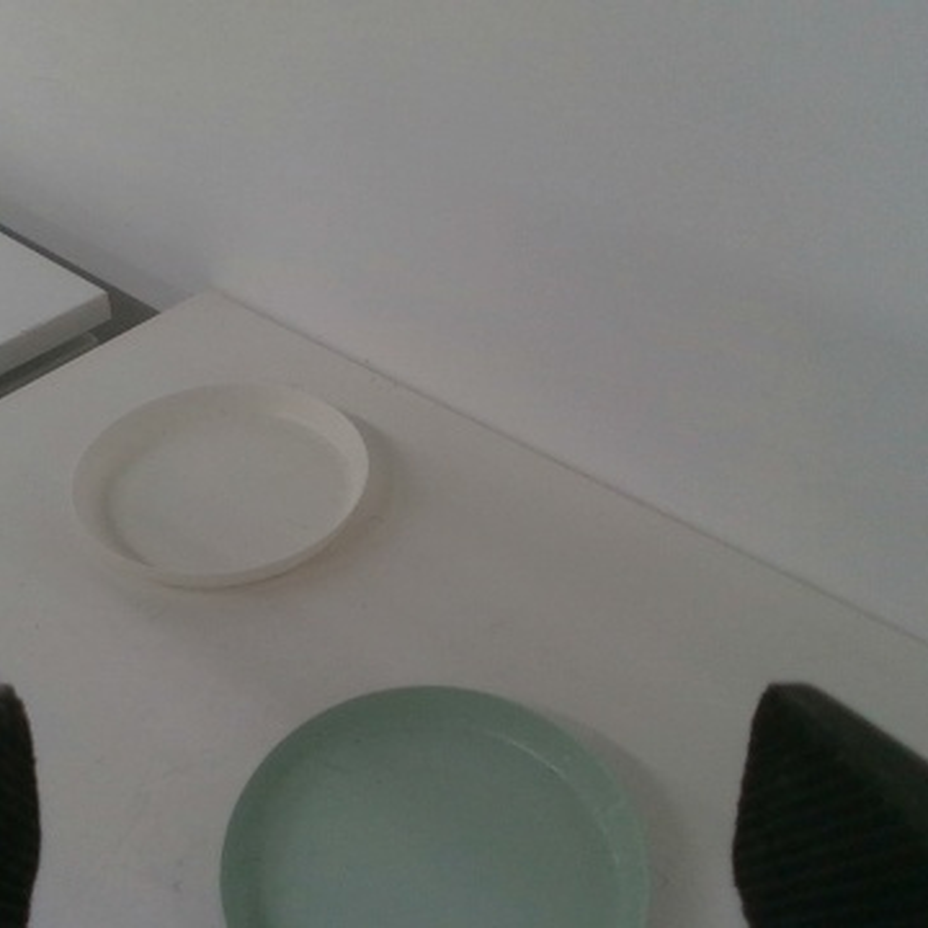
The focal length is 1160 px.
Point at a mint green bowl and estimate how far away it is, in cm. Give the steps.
Pixel: (436, 813)
Opposite edges: (235, 806), (632, 806)
Size in the image = 632 - 235 = 397 px
True size ~ 18.2 cm
Depth = focal length * true size / size in the image = 1160 * 18.2 / 397 = 53.2 cm
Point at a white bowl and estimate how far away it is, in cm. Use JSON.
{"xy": [220, 483], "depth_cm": 72.4}
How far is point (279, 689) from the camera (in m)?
0.61
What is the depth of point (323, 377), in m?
0.81
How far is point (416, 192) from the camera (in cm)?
70.5
